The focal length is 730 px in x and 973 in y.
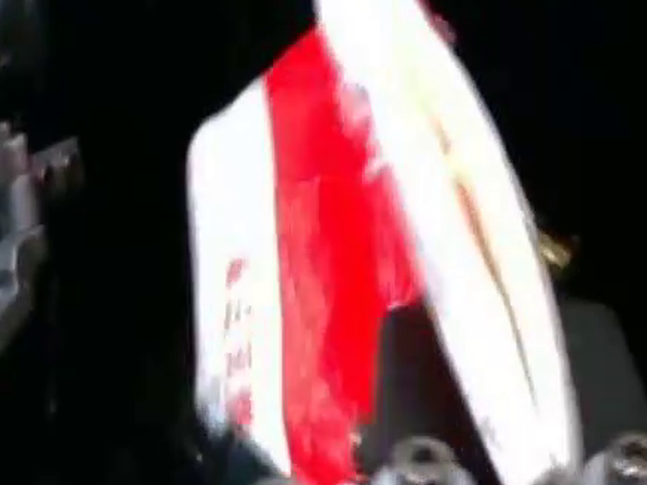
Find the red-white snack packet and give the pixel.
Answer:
(356, 251)

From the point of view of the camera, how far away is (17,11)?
234 mm

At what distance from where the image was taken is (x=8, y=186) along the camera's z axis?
0.199 m

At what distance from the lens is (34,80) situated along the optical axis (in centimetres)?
24.1

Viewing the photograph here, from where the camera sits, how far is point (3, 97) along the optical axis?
0.232 meters
